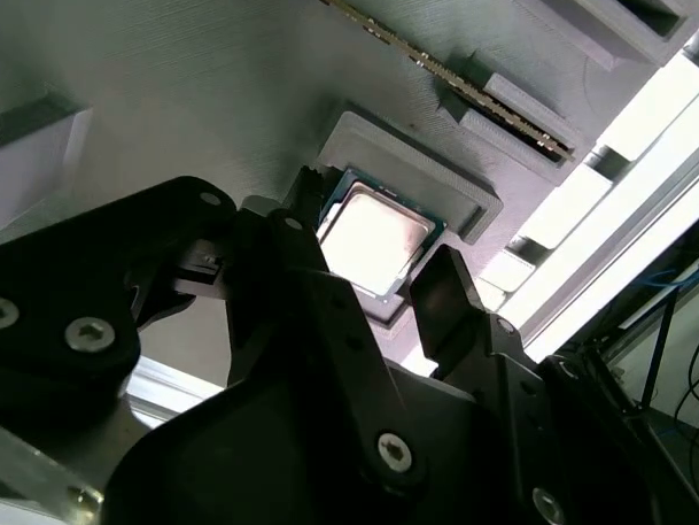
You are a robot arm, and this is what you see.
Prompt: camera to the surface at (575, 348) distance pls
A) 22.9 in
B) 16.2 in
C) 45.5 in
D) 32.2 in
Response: C

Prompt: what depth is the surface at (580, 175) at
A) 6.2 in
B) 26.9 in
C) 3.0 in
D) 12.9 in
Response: A

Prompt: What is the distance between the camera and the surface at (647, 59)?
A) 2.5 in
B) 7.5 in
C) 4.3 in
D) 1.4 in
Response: C

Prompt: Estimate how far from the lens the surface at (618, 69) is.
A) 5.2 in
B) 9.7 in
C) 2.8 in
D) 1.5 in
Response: A

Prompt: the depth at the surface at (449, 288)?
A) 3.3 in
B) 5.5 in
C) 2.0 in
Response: B

